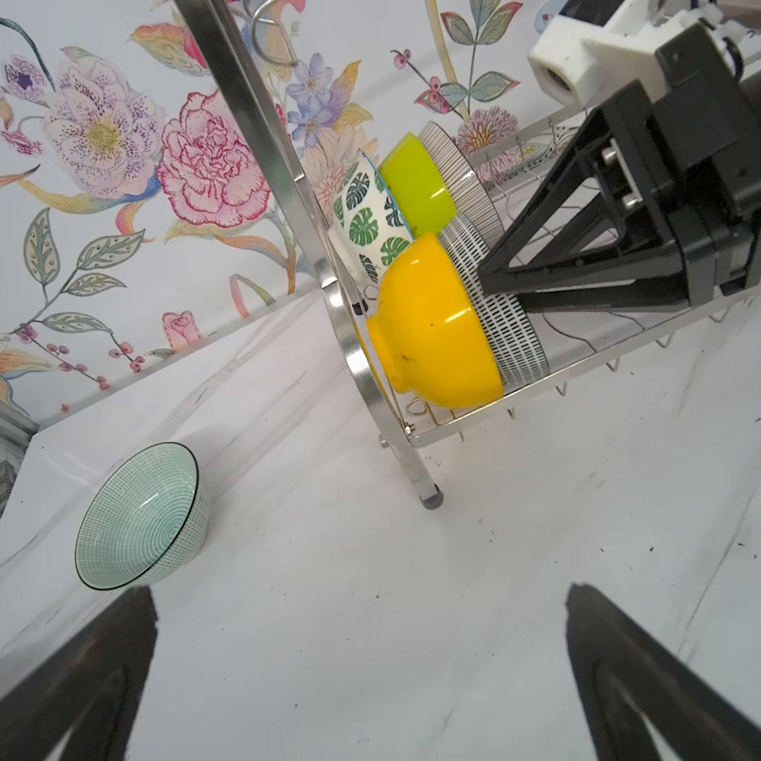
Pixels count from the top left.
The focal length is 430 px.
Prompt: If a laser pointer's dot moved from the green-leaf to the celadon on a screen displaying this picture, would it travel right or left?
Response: left

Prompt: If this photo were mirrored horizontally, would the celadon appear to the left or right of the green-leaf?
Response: right

